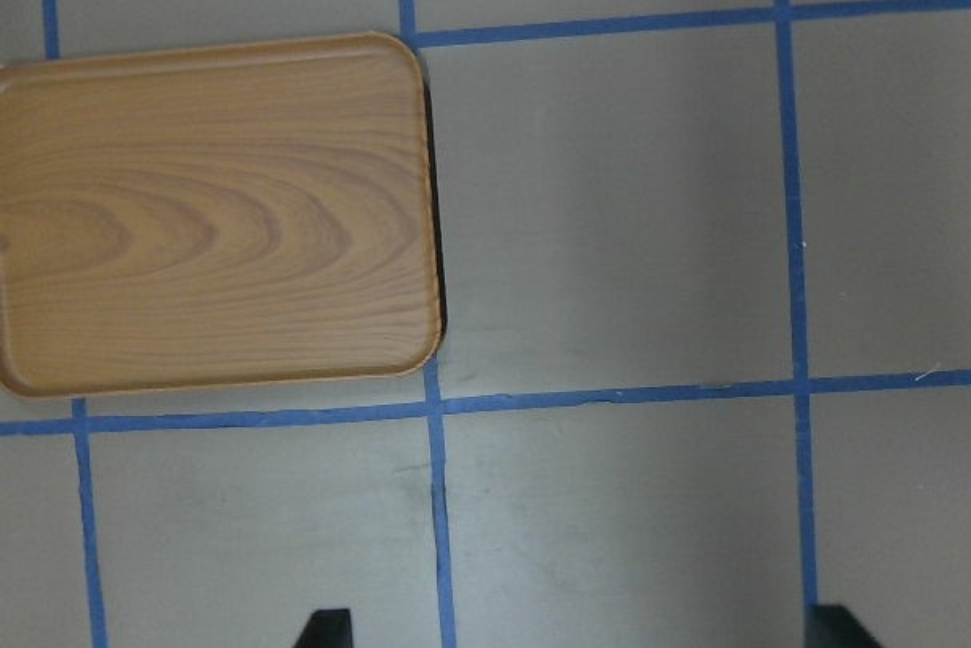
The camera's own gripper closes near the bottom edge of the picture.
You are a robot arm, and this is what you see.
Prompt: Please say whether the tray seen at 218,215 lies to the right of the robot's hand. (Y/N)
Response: N

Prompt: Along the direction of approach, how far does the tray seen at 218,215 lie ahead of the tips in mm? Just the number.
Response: 347

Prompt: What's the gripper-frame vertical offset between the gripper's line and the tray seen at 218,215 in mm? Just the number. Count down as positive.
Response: -117

